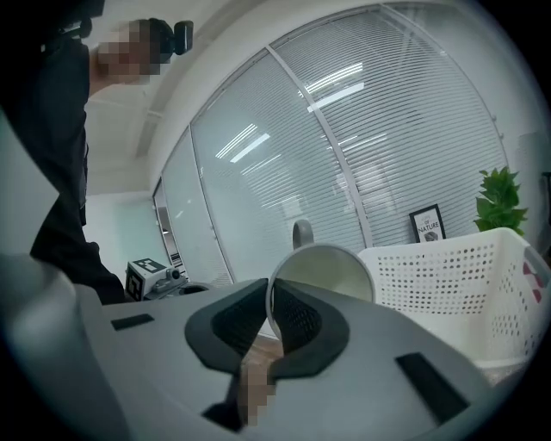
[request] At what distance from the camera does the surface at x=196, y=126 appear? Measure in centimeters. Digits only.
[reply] 109.8
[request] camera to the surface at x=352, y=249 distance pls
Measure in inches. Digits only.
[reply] 24.2
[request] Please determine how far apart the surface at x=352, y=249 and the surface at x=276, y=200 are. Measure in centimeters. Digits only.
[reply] 51.2
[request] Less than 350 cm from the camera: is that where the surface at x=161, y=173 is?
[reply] Yes
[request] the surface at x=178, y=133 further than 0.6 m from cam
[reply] Yes
